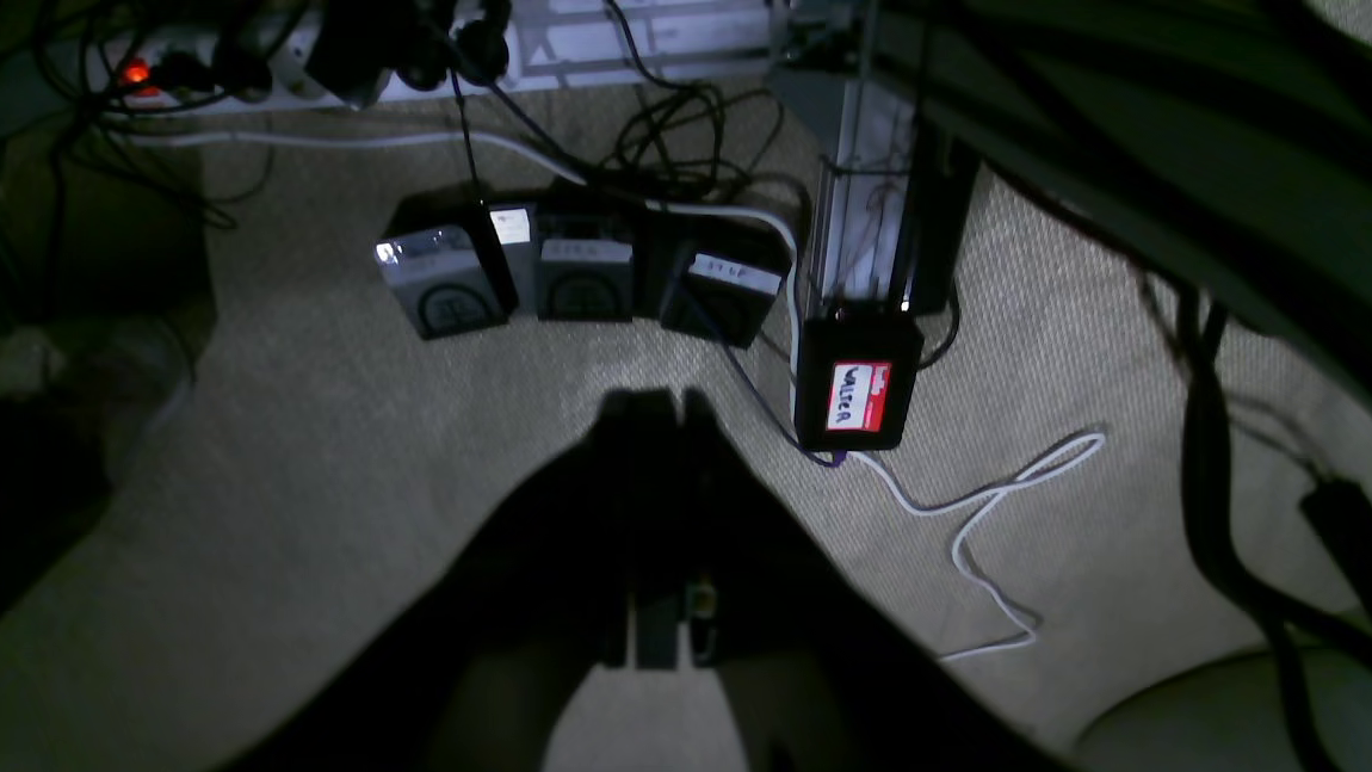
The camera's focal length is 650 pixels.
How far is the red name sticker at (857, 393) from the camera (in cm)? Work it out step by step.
Real span ≈ 6.4 cm
Edges: (853, 431), (862, 363)
Apparent span = √((862 − 853)² + (431 − 363)²) = 69 px
Depth = focal length × real span ÷ apparent span = 650 × 6.4 ÷ 69 = 60.3 cm
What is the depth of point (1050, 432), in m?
0.72
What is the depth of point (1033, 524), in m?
0.81
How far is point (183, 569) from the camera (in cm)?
86.6
